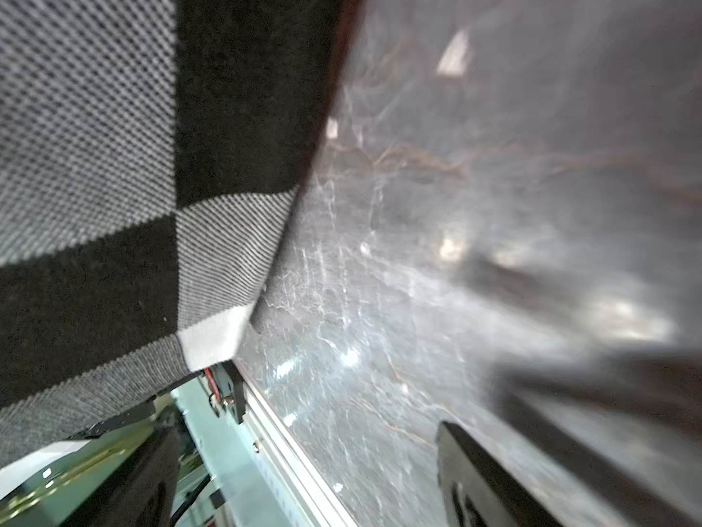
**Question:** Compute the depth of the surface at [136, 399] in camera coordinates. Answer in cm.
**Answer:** The camera is 16.9 cm from the surface at [136, 399].

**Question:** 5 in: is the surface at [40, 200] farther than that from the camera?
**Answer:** no

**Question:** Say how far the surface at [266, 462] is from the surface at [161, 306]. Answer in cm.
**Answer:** It comes to 25.7 cm.

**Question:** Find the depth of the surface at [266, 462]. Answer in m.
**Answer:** 0.321 m from the camera.

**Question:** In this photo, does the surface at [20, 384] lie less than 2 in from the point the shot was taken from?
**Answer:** no

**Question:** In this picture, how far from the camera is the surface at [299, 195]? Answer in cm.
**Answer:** The surface at [299, 195] sits about 14.4 cm away.

